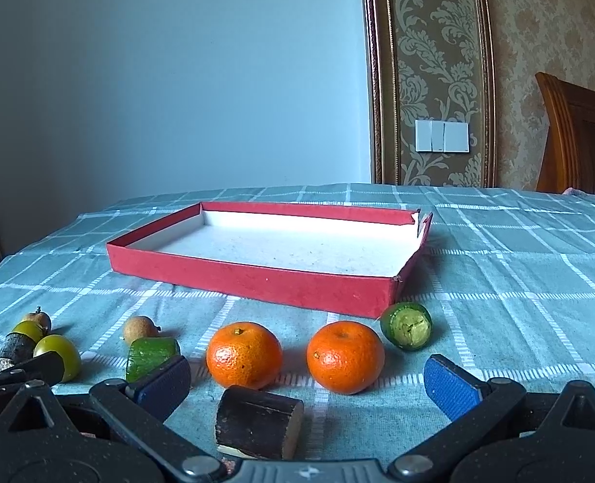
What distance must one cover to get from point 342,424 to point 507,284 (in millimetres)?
224

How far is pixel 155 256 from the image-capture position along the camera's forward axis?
0.335 meters

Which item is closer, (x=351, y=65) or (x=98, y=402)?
(x=98, y=402)

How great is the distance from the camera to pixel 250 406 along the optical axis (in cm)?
14.4

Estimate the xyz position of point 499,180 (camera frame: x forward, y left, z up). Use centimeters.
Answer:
(105.9, -66.5, 21.5)

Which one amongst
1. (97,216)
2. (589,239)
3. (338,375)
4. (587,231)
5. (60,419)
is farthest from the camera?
(97,216)

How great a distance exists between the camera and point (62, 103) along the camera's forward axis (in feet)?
2.817

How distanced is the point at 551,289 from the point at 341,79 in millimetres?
835

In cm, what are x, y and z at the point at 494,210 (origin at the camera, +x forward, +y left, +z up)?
(54.0, -32.7, 5.6)

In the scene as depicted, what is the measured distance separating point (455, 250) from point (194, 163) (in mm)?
779

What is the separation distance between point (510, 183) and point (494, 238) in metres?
0.823

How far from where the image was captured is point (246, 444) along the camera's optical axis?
0.137 meters

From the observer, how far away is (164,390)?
10.2 cm

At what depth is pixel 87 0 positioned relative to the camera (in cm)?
77.6

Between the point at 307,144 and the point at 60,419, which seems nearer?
the point at 60,419

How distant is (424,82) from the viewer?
89.1 centimetres

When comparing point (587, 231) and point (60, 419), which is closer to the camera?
point (60, 419)

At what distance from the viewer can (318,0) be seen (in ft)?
2.803

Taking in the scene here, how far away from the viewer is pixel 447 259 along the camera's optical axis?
360mm

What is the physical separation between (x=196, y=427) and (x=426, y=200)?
1.806 ft

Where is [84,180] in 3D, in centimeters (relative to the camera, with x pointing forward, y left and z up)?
(93.6, 63.1, 19.3)

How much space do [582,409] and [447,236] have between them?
15.24 inches

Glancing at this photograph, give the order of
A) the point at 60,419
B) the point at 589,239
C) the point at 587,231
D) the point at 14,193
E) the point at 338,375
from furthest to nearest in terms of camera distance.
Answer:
the point at 14,193 → the point at 587,231 → the point at 589,239 → the point at 338,375 → the point at 60,419
